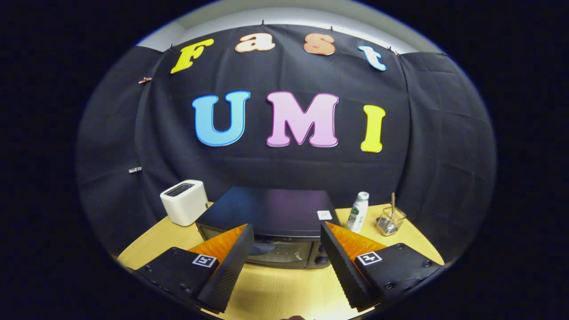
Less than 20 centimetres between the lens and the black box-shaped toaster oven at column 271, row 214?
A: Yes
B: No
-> B
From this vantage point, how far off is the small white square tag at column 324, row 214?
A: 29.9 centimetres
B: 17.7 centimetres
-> A
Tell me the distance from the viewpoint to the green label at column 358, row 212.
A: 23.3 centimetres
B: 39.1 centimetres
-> B
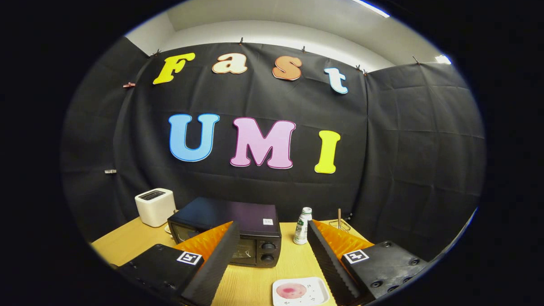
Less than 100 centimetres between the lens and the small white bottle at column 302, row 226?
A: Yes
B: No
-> A
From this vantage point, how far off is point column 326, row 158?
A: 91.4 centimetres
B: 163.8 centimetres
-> A
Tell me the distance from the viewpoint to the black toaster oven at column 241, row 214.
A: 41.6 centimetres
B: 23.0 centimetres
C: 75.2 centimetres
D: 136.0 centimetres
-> A
